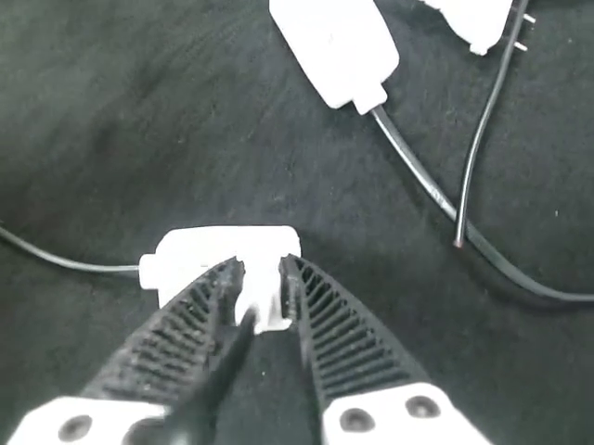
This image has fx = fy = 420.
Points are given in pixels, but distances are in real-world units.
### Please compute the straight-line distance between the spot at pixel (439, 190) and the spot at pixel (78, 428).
I get 13.5 centimetres.

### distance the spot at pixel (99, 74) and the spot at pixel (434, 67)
The distance is about 13.0 centimetres.

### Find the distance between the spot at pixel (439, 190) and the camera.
Estimated at 15.9 centimetres.

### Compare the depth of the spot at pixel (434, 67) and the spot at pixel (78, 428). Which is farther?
My answer is the spot at pixel (434, 67).

